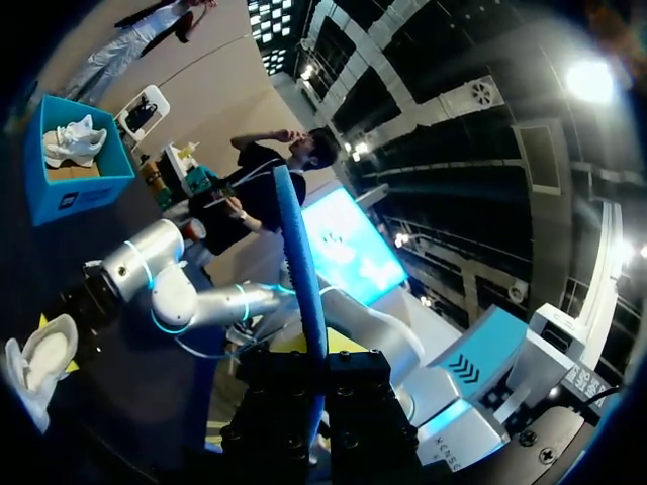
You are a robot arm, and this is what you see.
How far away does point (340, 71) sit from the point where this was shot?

Approximately 13.9 feet.

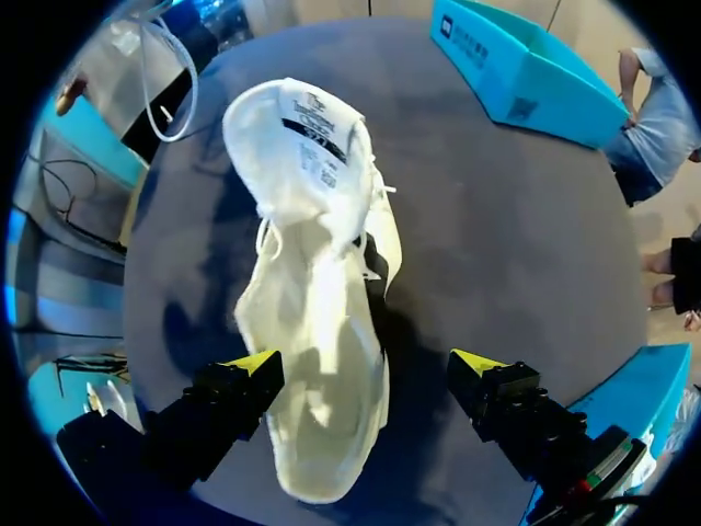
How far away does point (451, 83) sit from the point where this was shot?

Approximately 0.9 feet.

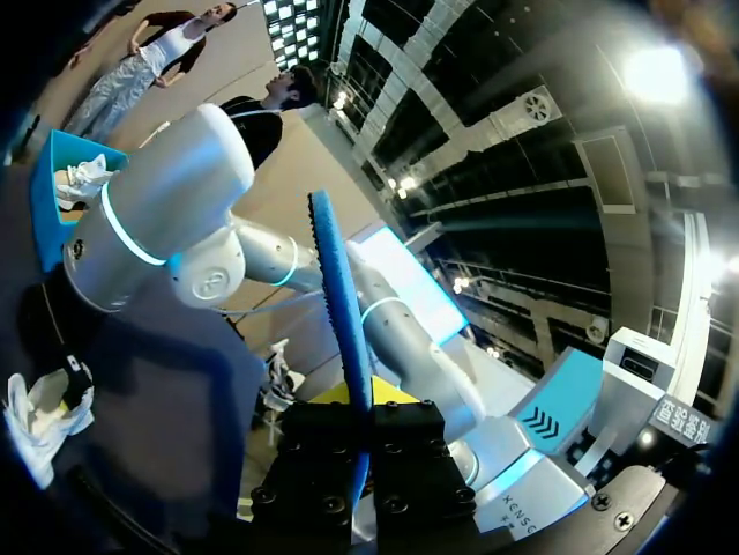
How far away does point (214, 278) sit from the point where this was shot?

Approximately 0.7 feet.

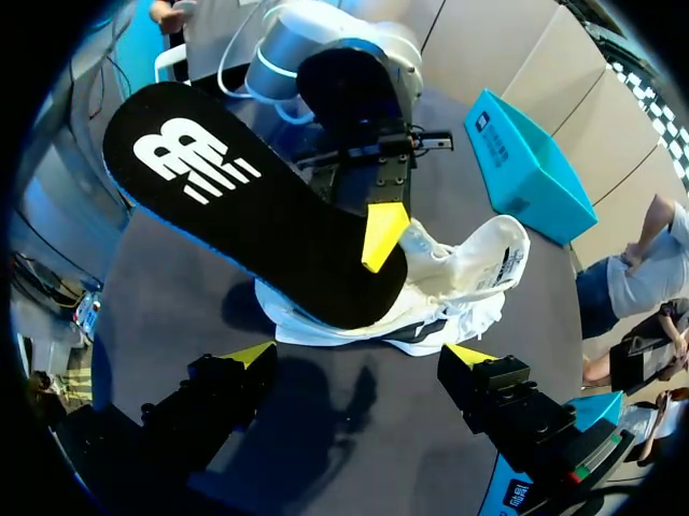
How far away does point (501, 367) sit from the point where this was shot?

Approximately 0.2 feet.

